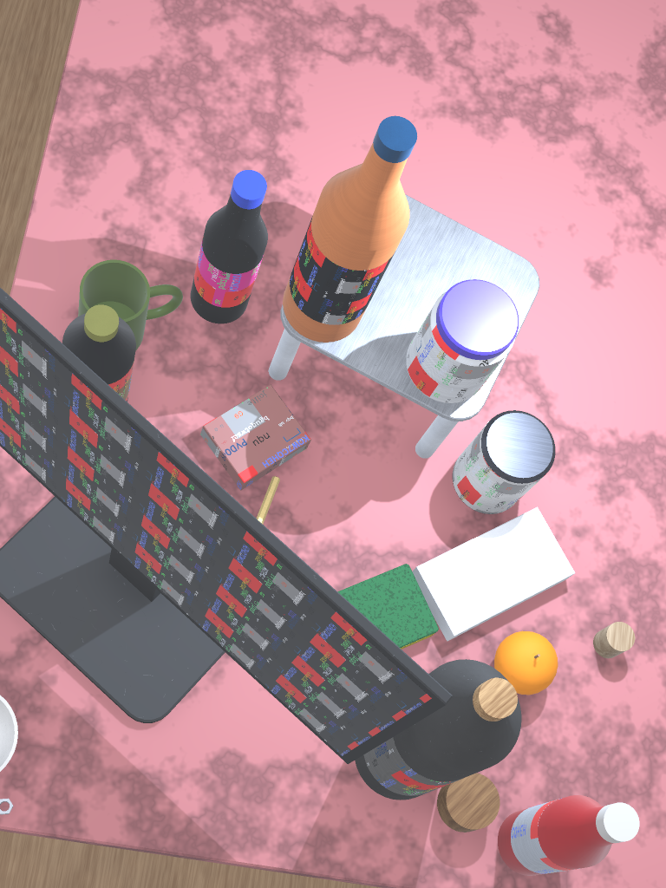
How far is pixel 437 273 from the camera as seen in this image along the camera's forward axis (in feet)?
4.446

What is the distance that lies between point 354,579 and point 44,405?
0.432 metres

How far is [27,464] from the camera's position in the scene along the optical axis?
1.222m

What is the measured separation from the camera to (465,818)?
128.6 cm

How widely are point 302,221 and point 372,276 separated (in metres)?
0.331

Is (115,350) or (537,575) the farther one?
(537,575)

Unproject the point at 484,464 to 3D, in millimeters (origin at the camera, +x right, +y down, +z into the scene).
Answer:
(144, 19, 1336)

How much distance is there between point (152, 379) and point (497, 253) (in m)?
0.364

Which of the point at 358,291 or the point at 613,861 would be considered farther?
the point at 613,861

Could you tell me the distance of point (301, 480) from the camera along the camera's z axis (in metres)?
1.400

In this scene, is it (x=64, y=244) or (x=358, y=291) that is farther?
(x=64, y=244)

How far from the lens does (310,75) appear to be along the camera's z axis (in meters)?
1.562

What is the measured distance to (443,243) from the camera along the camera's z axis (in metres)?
1.368

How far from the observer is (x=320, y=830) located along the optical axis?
128.9cm

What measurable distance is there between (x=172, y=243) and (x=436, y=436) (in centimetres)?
34.6

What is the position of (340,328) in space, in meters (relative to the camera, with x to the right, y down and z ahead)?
(0.007, -0.106, 1.281)

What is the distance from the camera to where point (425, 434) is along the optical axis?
1.398m
